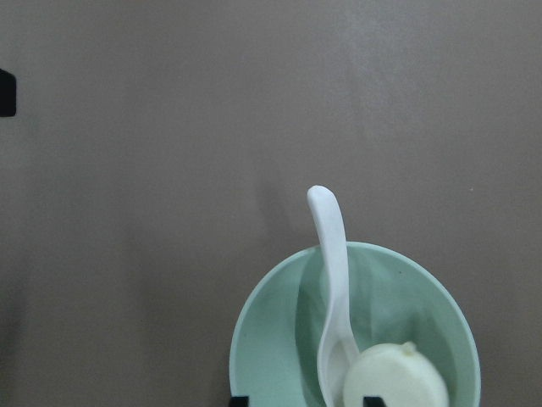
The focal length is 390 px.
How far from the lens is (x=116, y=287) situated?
0.280 meters

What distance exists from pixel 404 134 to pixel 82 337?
281mm

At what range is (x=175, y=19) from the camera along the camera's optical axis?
1.152 feet

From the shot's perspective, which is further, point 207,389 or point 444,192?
point 444,192

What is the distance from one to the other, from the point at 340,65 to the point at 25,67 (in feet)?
0.897

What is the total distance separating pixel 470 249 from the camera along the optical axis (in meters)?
0.281

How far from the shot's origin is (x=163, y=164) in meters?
0.309

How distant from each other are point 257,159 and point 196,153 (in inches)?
1.90

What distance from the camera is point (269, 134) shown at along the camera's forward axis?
0.313 meters

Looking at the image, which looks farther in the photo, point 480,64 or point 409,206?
point 480,64

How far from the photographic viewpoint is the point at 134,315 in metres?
0.274

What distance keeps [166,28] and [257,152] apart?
147mm

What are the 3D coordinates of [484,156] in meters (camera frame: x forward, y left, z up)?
(0.302, -0.164, 0.035)

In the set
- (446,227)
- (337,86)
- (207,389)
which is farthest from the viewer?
(337,86)

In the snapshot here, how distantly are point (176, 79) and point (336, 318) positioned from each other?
23.2cm

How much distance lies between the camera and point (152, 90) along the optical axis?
329 mm

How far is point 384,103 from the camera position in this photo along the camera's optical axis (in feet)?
1.046

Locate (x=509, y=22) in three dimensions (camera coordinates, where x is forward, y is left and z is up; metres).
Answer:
(0.340, -0.207, 0.157)

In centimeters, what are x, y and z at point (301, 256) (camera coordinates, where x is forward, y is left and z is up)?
(22.7, -1.7, -3.1)

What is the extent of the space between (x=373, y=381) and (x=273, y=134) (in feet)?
0.621

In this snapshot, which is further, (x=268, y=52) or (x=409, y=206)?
(x=268, y=52)

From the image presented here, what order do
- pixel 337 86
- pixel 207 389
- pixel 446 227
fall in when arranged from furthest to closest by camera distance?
pixel 337 86 → pixel 446 227 → pixel 207 389

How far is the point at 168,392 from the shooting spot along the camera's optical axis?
25.9 cm
